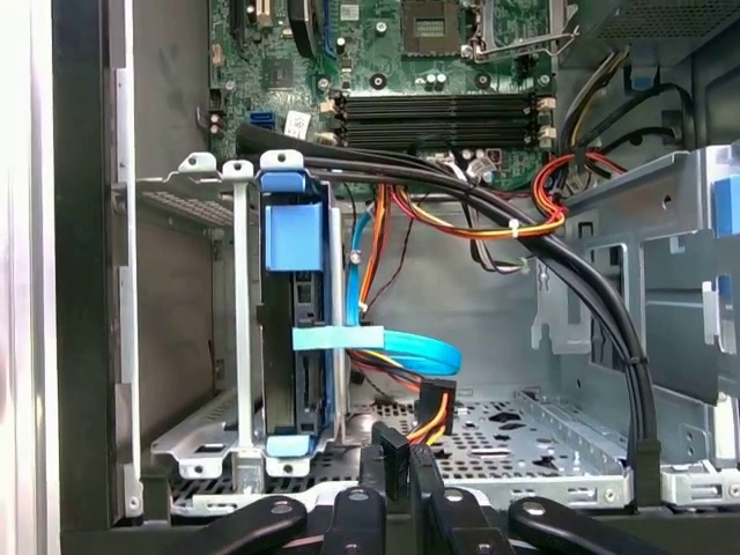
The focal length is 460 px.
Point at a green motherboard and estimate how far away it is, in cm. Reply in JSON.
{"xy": [371, 57], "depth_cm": 32.5}
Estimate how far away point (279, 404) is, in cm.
18.7
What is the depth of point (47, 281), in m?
0.34
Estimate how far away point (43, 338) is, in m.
0.34
